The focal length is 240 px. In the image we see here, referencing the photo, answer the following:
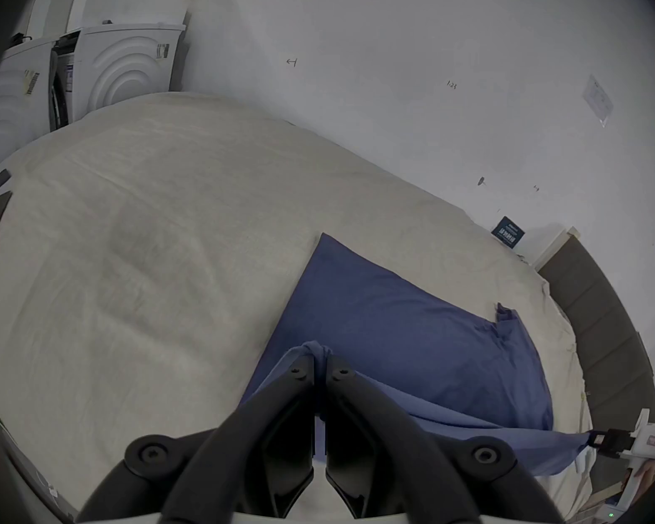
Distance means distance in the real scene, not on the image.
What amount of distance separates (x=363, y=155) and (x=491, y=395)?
0.967m

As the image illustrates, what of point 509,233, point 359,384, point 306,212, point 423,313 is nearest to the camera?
point 359,384

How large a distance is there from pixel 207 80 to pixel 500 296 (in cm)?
152.8

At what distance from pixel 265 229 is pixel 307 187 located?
19.4 centimetres

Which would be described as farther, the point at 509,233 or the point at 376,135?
the point at 509,233

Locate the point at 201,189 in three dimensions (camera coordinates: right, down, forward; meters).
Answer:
(-0.231, -0.133, 0.384)

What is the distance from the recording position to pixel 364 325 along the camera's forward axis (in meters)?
0.330

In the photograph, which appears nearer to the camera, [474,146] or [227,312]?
[227,312]

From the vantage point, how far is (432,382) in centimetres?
30.4

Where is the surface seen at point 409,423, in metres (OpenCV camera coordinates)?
(0.025, 0.050, 0.060)

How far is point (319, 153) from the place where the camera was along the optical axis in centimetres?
72.2

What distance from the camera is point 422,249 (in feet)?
1.798

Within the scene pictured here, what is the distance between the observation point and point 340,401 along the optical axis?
7.5 cm

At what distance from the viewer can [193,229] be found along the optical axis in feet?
1.053

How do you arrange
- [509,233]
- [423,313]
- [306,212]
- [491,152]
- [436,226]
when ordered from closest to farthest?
[423,313]
[306,212]
[436,226]
[491,152]
[509,233]

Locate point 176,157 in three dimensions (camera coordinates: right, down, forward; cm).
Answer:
(-33.0, -22.8, 41.8)

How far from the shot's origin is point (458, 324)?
41.0cm

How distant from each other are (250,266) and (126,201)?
0.252 meters

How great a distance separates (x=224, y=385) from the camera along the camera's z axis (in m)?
0.210

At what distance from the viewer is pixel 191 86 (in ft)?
2.913

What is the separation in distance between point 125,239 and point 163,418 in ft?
0.803

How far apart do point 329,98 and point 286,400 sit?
1.061 m

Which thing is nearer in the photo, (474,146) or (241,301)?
(241,301)
